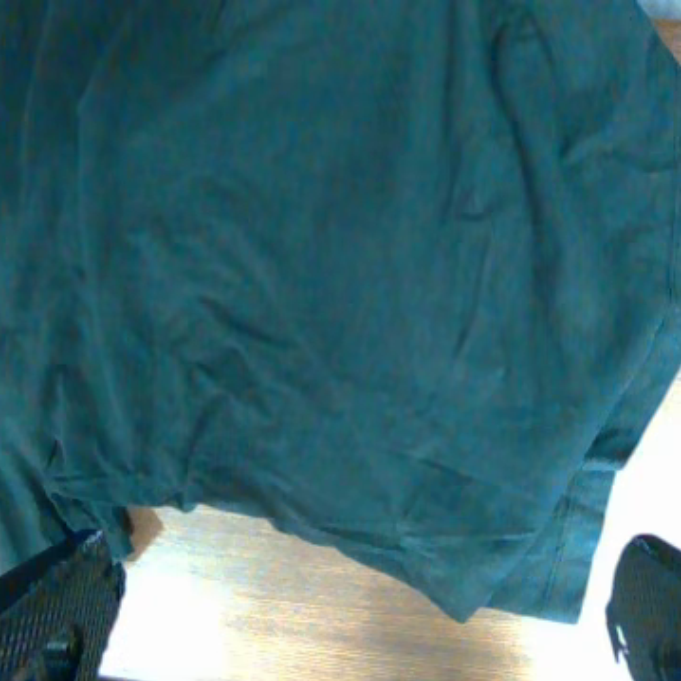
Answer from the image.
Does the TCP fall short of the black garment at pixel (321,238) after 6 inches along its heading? Yes
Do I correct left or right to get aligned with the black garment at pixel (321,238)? left
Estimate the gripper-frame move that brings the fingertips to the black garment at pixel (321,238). 1.2 inches to the left, 1.5 inches down and 13.2 inches forward
